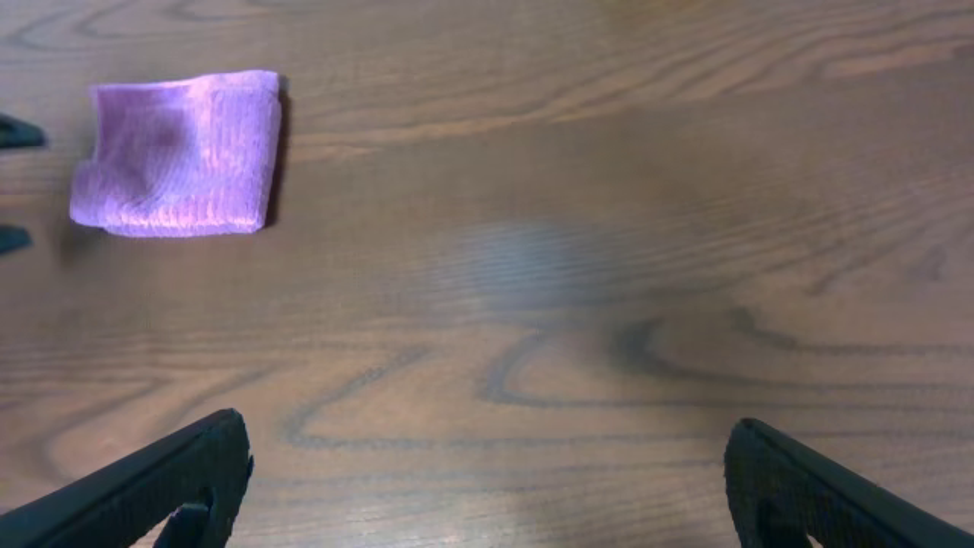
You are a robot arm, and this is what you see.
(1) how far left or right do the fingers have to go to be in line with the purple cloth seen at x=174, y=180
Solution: left by 26.0 cm
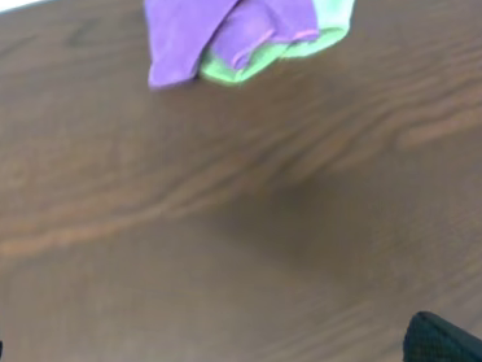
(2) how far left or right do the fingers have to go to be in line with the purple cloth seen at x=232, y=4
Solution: right by 3.1 cm
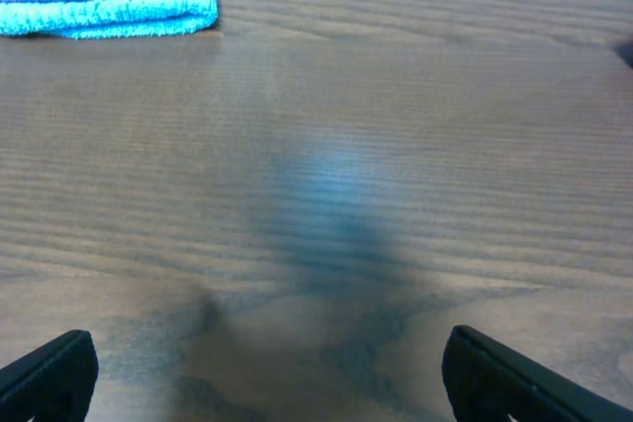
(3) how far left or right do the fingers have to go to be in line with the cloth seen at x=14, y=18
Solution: left by 16.3 cm
